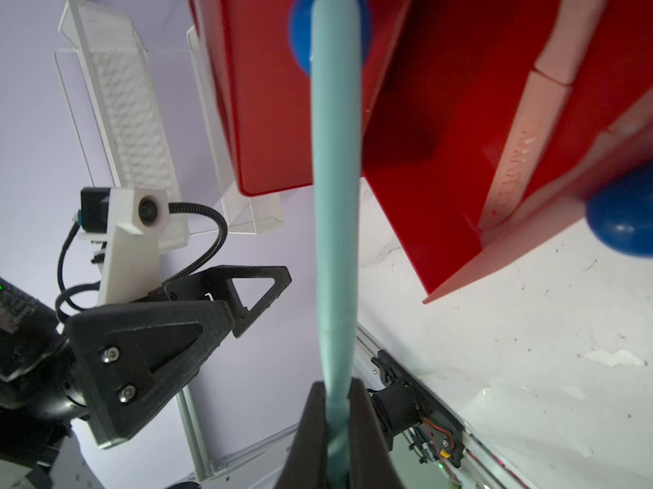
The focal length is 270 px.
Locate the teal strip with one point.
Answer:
(336, 212)

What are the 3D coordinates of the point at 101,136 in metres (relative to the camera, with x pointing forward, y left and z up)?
(0.497, 0.399, 0.179)

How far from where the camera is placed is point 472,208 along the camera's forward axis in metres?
0.18

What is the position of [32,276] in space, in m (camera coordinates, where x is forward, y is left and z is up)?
(0.499, 0.515, -0.051)

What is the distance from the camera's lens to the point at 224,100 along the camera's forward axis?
0.427 ft

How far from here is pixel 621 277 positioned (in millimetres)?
179

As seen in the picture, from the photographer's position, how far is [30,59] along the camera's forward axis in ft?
1.47

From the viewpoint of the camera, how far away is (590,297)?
0.653 ft

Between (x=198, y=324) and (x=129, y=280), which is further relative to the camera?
(x=129, y=280)

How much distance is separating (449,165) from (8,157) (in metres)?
0.67

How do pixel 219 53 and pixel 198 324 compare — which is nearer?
pixel 219 53

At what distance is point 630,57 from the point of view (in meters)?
0.10

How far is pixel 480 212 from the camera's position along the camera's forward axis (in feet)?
0.59

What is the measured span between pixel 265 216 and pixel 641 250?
45.5 centimetres

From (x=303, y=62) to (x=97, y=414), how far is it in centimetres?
18.6

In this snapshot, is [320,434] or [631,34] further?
[631,34]

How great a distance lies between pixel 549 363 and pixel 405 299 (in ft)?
0.69

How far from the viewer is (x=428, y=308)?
384mm
